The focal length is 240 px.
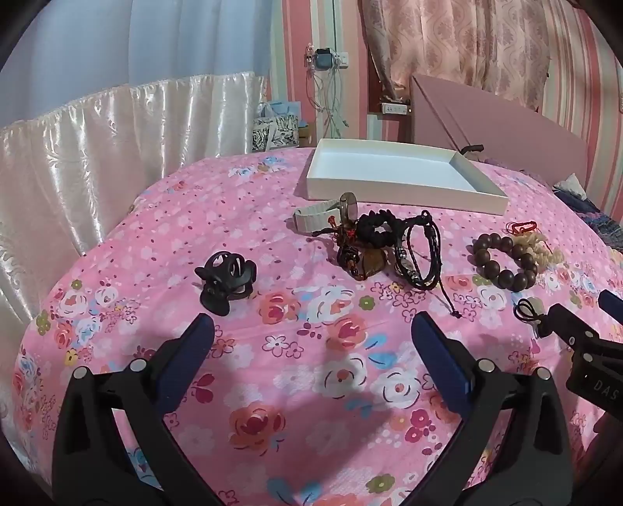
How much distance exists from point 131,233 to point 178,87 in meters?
0.407

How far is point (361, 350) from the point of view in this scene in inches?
6.35

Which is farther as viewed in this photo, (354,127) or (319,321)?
(354,127)

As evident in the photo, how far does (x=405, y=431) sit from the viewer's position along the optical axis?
0.110 m

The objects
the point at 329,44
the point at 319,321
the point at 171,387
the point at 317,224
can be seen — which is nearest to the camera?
the point at 171,387

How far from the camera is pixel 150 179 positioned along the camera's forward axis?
460 millimetres

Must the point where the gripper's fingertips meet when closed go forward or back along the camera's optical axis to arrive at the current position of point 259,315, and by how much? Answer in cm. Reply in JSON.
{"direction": "forward", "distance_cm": 6.0}

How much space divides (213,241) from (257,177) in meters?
0.177

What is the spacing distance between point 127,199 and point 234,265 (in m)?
0.353

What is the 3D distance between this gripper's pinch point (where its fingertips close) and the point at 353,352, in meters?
0.059

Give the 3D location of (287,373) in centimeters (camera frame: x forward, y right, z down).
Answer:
(15.0, -1.7, 8.6)

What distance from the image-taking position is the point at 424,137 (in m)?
1.100

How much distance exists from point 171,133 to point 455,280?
2.052 ft

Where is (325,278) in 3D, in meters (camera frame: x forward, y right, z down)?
(0.221, 0.013, 0.027)

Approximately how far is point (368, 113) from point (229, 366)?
1.383 metres

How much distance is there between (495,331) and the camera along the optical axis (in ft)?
0.510

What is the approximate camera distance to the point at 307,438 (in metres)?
0.113

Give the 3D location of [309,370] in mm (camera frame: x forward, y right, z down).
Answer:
(151, -2, 84)

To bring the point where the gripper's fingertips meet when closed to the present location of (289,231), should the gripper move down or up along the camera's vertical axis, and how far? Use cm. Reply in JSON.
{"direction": "up", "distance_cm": 5.6}

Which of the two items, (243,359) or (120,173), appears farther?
(120,173)

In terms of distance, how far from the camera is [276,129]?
870mm

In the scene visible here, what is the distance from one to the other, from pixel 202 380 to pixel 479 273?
27.8cm

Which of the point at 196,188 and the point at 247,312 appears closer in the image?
the point at 247,312

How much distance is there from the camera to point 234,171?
432 mm

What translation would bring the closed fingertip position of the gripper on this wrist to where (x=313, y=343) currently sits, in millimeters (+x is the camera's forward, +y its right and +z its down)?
(38, 1, 35)

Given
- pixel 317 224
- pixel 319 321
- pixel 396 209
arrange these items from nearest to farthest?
1. pixel 319 321
2. pixel 317 224
3. pixel 396 209

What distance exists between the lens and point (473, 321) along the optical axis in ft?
0.549
